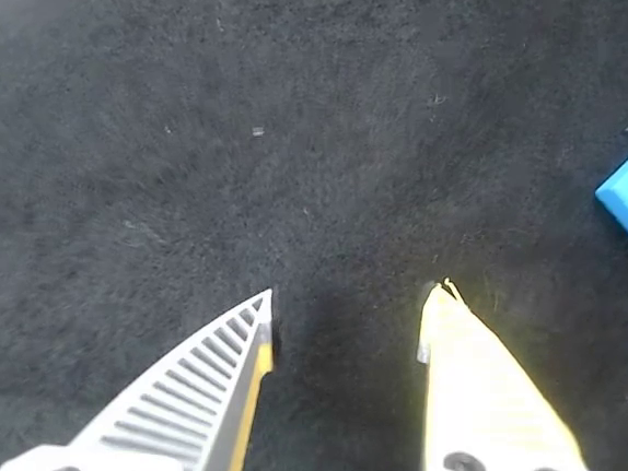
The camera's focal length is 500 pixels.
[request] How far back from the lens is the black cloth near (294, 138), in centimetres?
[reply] Maybe 15.1 cm.
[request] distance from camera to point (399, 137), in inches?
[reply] Maybe 6.0 in.
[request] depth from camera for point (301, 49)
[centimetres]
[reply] Around 15.4 cm.
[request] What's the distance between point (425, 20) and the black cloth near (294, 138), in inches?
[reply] 2.2 in
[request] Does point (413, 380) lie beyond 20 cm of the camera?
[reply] nope
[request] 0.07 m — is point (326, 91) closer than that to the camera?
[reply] nope
